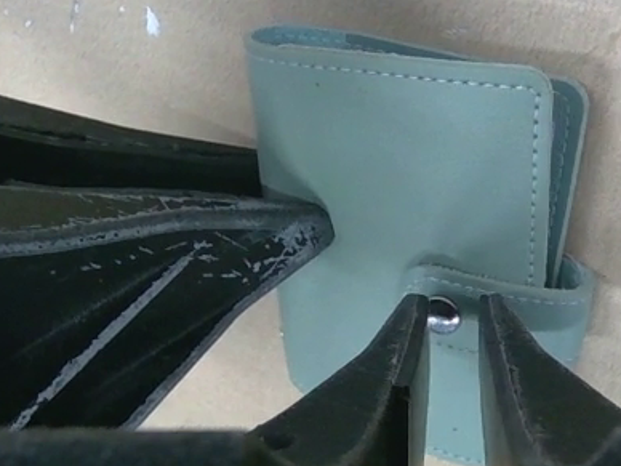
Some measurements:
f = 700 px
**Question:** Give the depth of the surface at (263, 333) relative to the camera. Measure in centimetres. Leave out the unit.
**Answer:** 23.2

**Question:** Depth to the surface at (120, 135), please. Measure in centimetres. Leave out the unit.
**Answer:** 16.3

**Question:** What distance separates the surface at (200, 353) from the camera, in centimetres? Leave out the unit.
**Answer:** 16.6

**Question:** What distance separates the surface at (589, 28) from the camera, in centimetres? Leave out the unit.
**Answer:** 12.7

